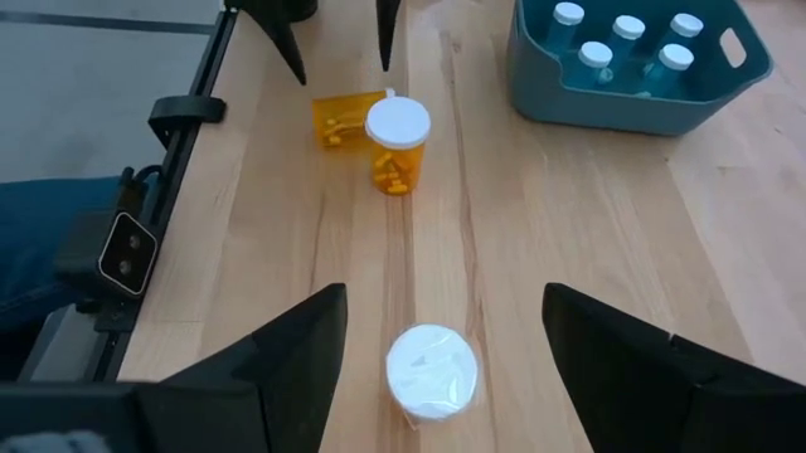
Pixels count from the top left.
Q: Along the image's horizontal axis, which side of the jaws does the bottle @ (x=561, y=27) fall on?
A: right
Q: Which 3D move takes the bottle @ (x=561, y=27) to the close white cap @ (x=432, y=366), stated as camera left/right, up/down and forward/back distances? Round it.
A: left by 5 inches, down by 10 inches, back by 7 inches
